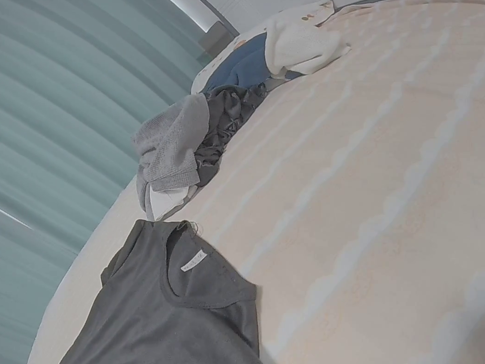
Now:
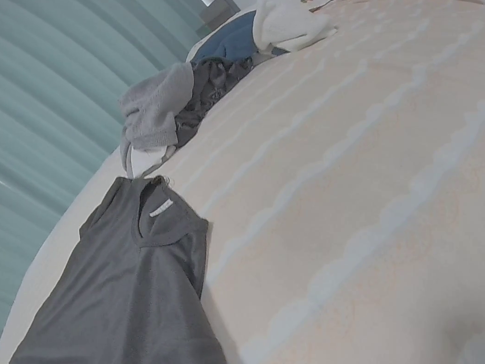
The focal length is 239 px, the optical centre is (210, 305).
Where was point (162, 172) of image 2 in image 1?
[186, 215]
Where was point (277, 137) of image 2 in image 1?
[319, 180]
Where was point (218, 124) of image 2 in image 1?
[242, 161]
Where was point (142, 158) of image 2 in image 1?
[163, 199]
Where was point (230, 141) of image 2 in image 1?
[262, 181]
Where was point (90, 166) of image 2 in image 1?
[103, 201]
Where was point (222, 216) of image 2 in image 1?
[271, 279]
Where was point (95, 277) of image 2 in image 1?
[124, 334]
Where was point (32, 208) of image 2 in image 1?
[49, 244]
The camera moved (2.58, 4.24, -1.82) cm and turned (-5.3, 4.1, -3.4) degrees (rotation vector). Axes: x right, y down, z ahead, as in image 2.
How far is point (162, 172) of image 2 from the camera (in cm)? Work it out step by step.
Match in image 1: (186, 215)
Lens distortion: too large to triangulate
Estimated depth ≈ 36.4 cm
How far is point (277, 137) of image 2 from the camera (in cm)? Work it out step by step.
Match in image 1: (319, 180)
Lens distortion: too large to triangulate
Estimated depth ≈ 20.5 cm
